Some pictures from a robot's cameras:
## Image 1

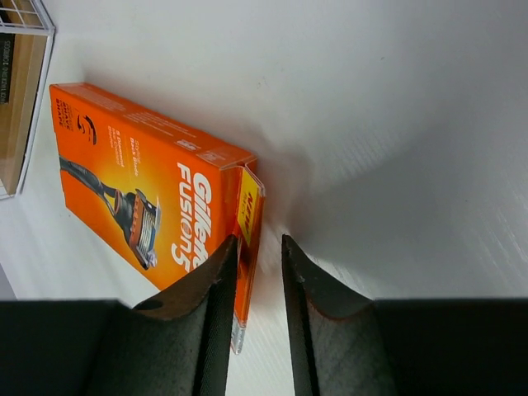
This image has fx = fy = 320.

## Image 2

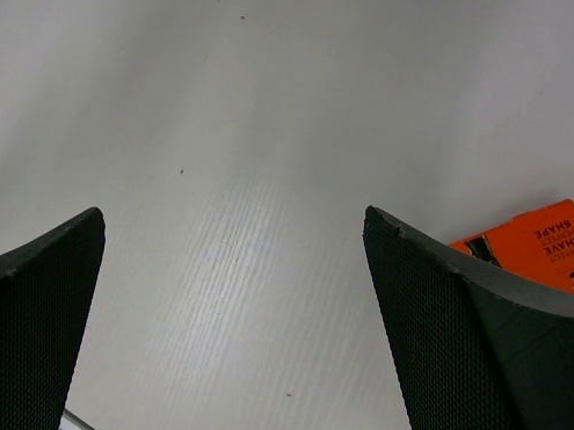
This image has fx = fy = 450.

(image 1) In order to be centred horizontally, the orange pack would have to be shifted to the right.
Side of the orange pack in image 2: right.
